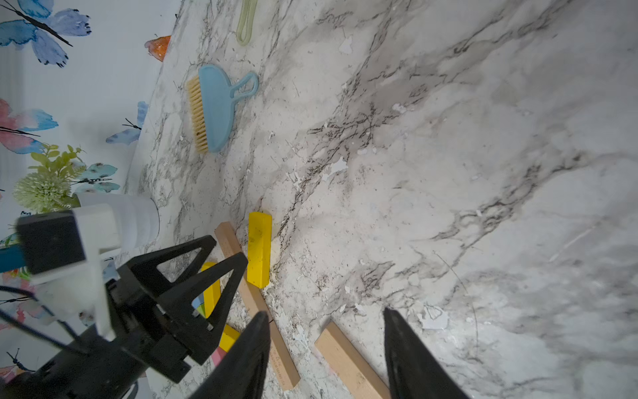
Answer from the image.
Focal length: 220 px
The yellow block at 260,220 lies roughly 0.205 meters from the fingertips.
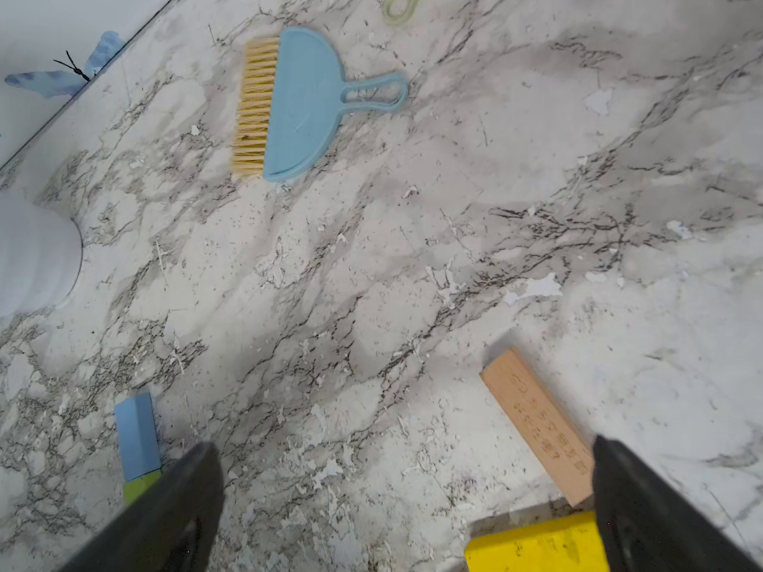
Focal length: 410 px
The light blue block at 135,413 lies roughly 0.347 meters from the fingertips.
